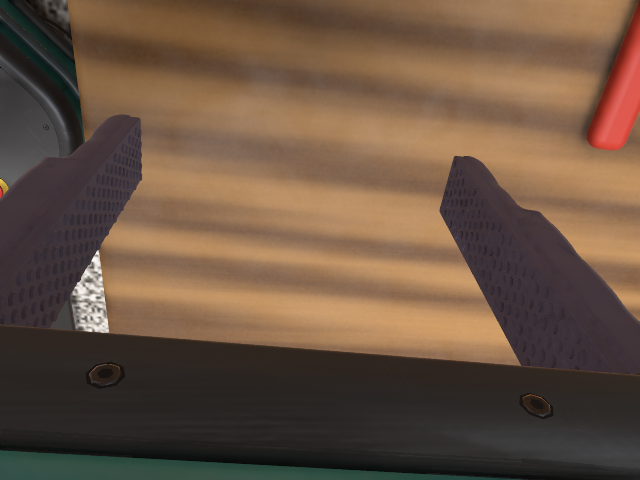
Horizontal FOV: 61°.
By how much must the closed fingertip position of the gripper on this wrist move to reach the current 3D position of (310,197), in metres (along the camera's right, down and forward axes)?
(0.001, -0.002, 0.179)

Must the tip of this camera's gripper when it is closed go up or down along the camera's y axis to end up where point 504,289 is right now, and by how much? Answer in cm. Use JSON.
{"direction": "down", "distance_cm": 4.1}

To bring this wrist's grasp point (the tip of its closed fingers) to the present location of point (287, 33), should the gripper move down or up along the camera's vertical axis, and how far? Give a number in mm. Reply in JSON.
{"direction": "up", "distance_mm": 97}

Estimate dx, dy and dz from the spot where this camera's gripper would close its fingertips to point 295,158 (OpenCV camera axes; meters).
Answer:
(-0.008, -0.028, 0.164)

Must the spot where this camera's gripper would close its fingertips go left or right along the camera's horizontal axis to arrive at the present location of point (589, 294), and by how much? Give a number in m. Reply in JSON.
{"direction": "right", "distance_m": 0.071}

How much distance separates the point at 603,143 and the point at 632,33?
6.7 centimetres

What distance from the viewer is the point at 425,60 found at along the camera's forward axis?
0.342 metres

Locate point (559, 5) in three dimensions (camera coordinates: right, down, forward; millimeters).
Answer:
(144, -141, 330)

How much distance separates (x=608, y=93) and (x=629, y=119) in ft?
0.071

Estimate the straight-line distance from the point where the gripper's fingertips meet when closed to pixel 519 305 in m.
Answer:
0.098

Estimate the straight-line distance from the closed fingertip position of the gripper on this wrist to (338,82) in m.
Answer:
0.159

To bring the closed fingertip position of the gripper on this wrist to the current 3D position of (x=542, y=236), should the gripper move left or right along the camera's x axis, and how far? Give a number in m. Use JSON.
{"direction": "right", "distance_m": 0.070}

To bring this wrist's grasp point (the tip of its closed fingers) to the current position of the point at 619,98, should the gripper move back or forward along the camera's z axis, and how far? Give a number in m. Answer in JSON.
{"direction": "forward", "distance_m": 0.136}

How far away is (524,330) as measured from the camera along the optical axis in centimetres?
13.8

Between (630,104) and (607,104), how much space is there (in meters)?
0.013

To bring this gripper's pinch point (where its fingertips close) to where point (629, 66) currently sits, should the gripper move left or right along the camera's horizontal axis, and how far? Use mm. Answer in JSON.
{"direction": "right", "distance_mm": 196}

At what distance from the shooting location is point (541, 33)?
1.106 ft

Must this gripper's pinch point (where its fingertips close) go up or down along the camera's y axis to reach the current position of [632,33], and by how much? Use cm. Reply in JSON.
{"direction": "up", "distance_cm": 9.6}

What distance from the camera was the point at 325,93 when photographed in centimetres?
35.0

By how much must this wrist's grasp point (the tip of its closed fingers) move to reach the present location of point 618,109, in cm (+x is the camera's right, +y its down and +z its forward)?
(19.6, -5.5, 13.9)
